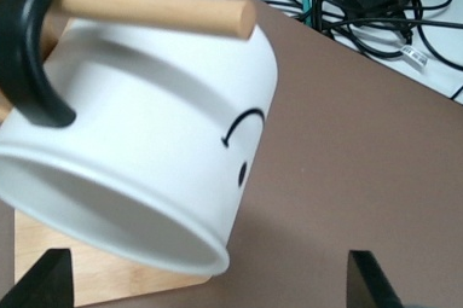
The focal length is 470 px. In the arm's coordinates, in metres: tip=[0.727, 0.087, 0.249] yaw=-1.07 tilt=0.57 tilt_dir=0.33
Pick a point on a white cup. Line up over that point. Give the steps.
White cup: pixel (143, 179)
Where the gripper would land: (208, 280)
Gap right in the image ≈ -0.021 m
Gap up in the image ≈ 0.022 m
Image right, in the arm's axes = (cos(yaw), sin(yaw)) = (cos(-1.07), sin(-1.07)) = (0.480, -0.877)
Image up, in the arm's axes = (-sin(yaw), cos(yaw)) = (0.877, 0.480)
Move = gap right × image right + gap up × image up = -0.021 × (0.480, -0.877) + 0.022 × (0.877, 0.480) = (0.009, 0.029) m
New position = tip + move = (0.727, 0.087) + (0.009, 0.029) = (0.736, 0.116) m
Distance to move = √(0.009² + 0.029²) = 0.030 m
Lined up to begin with (within 0.02 m)? 0.030 ≥ 0.02, so no
